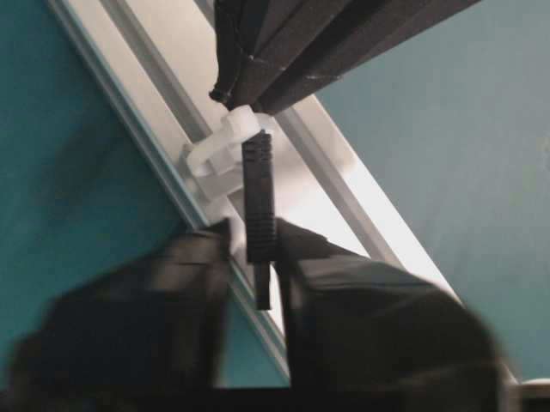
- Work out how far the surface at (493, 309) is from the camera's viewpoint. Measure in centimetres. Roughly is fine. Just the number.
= 21
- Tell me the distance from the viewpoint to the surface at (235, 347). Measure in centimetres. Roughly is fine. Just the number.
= 18
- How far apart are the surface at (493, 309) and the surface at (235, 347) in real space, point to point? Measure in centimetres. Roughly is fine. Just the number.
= 10
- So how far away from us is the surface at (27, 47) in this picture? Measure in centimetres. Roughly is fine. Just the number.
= 21
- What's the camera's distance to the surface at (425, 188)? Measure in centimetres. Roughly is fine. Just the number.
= 22
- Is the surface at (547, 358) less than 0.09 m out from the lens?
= No.
